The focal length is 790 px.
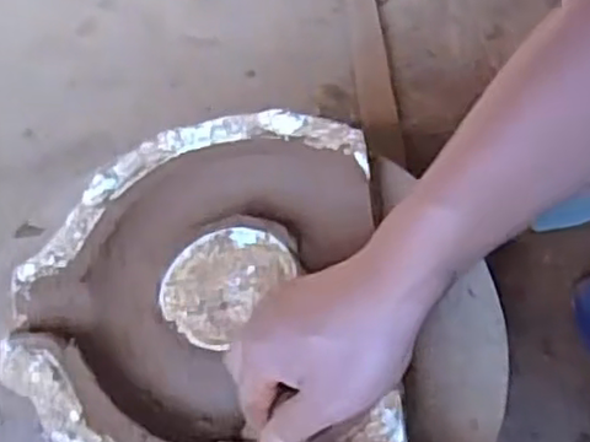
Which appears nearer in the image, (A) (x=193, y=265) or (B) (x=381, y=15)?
(A) (x=193, y=265)

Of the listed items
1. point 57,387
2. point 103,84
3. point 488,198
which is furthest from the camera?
point 103,84

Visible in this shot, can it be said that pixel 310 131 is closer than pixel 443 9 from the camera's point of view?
Yes

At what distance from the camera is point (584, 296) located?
2.692 feet

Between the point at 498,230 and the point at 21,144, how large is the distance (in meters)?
0.824

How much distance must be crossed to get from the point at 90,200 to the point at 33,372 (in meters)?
0.132

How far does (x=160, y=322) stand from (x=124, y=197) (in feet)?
0.356

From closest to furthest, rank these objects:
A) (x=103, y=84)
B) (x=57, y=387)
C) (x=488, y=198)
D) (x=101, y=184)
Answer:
1. (x=488, y=198)
2. (x=57, y=387)
3. (x=101, y=184)
4. (x=103, y=84)

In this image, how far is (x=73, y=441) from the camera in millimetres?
504

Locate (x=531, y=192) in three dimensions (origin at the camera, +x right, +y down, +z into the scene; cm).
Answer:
(12.5, -1.5, 41.4)

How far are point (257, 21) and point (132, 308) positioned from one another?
740 mm

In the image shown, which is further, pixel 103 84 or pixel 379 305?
pixel 103 84

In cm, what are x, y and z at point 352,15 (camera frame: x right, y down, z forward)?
(8.6, -30.8, 117.4)

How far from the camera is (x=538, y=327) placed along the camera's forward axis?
2.895ft

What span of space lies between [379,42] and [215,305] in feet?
2.256

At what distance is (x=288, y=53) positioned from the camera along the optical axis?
116.1cm

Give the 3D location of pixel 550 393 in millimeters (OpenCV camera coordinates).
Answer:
(267, 181, 832)

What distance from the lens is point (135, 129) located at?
1.125 meters

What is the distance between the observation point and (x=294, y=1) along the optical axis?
1.214m

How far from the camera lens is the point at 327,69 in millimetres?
1150

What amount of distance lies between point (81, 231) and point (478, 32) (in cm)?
73.9

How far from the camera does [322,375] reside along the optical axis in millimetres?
430

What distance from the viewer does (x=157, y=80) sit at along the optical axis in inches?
46.17
